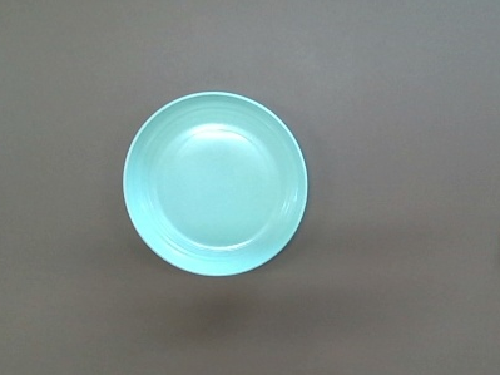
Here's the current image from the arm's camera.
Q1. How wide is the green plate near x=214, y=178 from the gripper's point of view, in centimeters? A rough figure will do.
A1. 20 centimeters

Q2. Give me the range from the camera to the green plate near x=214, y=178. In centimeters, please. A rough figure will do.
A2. 54 centimeters

